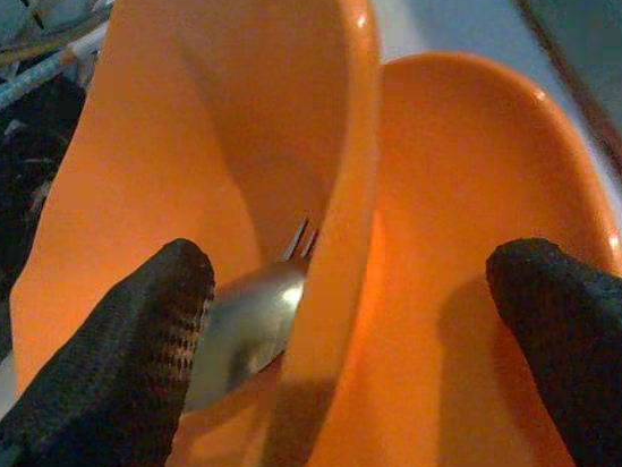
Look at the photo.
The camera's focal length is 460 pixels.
The vector from the orange plate at pixel (471, 240) to the surface at (194, 86) has a length of 111 millimetres.
Weighing the orange plate at pixel (471, 240) against the orange bowl at pixel (222, 147) for camera distance, the nearer is the orange plate.
The orange bowl at pixel (222, 147) lies at a distance from the surface at (300, 368) of about 122 millimetres.
Depth-wise, of the surface at (194, 86) and the surface at (23, 303), the nearer is the surface at (194, 86).
